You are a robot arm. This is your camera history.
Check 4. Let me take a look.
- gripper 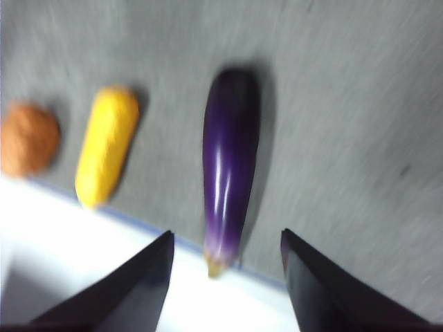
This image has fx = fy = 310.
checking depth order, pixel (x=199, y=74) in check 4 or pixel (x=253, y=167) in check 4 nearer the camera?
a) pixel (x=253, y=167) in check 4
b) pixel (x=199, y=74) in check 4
a)

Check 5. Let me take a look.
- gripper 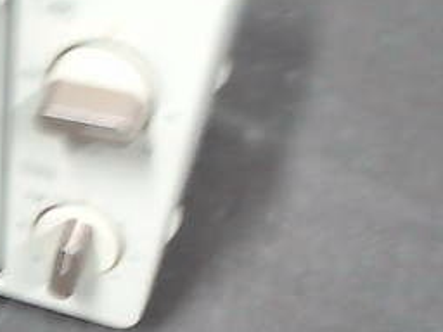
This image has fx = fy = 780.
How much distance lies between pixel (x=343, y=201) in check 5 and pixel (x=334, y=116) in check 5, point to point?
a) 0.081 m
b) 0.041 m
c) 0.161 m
a)

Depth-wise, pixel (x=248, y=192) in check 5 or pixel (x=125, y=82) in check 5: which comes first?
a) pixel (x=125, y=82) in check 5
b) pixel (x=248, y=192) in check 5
a)

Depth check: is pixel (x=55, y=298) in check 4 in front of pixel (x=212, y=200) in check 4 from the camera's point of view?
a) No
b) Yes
a)

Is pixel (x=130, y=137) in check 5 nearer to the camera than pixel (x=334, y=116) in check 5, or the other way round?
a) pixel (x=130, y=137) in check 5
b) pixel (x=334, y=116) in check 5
a)

